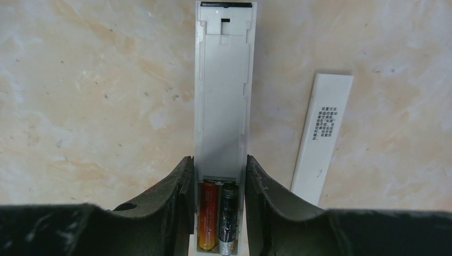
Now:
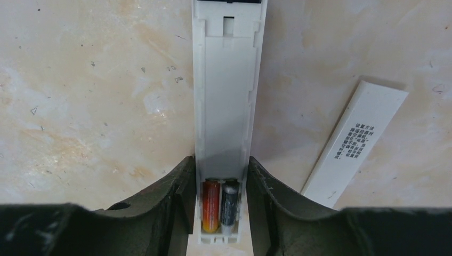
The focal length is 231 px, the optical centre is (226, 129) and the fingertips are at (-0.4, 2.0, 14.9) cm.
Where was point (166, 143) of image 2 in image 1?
[171, 152]
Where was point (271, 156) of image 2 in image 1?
[261, 149]
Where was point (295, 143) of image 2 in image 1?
[278, 133]
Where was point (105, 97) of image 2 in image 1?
[118, 121]
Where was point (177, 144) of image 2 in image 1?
[181, 152]
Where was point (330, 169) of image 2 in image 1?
[312, 150]
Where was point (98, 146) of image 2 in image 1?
[114, 166]
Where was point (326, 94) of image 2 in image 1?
[292, 88]
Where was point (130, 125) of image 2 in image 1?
[140, 141]
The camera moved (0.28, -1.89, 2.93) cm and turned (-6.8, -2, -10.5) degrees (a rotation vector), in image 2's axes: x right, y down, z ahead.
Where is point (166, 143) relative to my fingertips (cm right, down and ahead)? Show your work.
In image 1: (171, 152)
Lens distortion: small
Corrected for the turn = (171, 152) rotated by (6.8, 2, 10.5) degrees = (179, 115)
Parallax in y = 115 - 143 = -28 px
Pixels from centre = 115 - 129 = -14 px
Depth = (focal length × move down - pixels from centre × move ahead) / parallax = (231 × (-1.89) - (-14) × 2.93) / (-28) = (-436.59 - (-41.02)) / (-28) = -395.57 / (-28) = 14.1 cm
Right of the camera = (x - centre x) × depth / focal length = (166 - 226) × 14.1 / 231 = -3.7 cm
Down from the camera = (y - centre y) × depth / focal length = (143 - 129) × 14.1 / 231 = 0.9 cm
Offset = (right, down, depth) - fingertips = (-3.7, 0.9, 14.1) - (-0.4, 2.0, 14.9) = (-3.3, -1.1, -0.8) cm
Is that point where the fingertips would close? maybe
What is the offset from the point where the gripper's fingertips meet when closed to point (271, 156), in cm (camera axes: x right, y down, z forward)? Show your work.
In image 1: (261, 149)
Lens distortion: small
Corrected for the turn = (261, 149) rotated by (6.8, 2, 10.5) degrees = (267, 129)
Parallax in y = 129 - 156 = -27 px
Pixels from centre = 129 - 129 = 0 px
Depth = (focal length × move down - pixels from centre × move ahead) / parallax = (231 × (-1.89) - 0 × 2.93) / (-27) = (-436.59 - 0) / (-27) = -436.59 / (-27) = 16.2 cm
Right of the camera = (x - centre x) × depth / focal length = (271 - 226) × 16.2 / 231 = 3.2 cm
Down from the camera = (y - centre y) × depth / focal length = (156 - 129) × 16.2 / 231 = 1.9 cm
Offset = (right, down, depth) - fingertips = (3.2, 1.9, 16.2) - (-0.4, 2.0, 14.9) = (3.6, -0.1, 1.3) cm
Is that point where the fingertips would close? maybe
